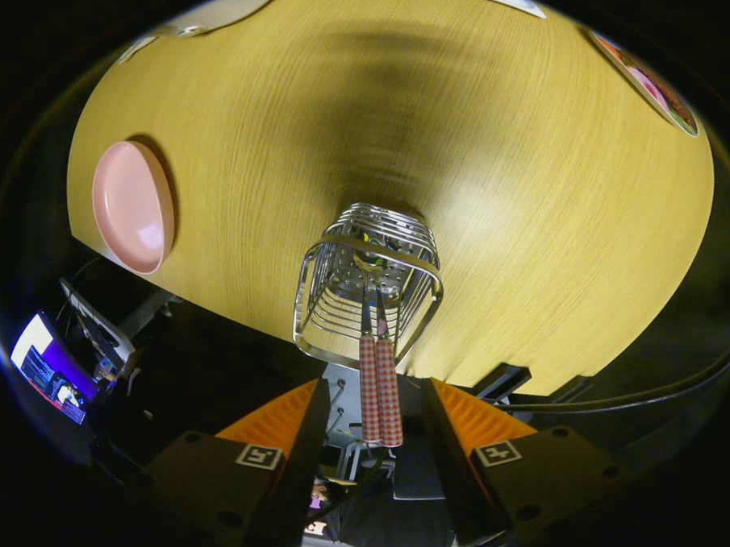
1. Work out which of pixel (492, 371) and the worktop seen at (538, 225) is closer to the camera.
worktop seen at (538, 225)
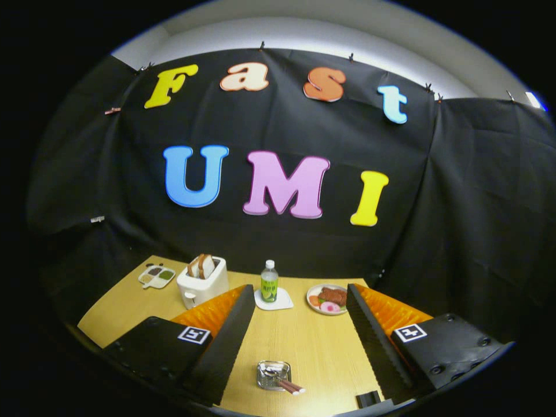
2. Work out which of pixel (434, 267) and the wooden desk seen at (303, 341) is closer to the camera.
wooden desk seen at (303, 341)
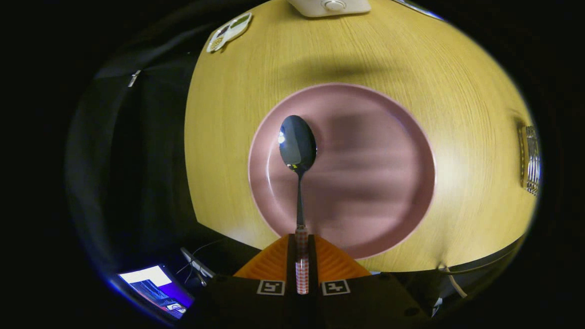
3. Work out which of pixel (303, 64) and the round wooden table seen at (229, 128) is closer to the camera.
pixel (303, 64)
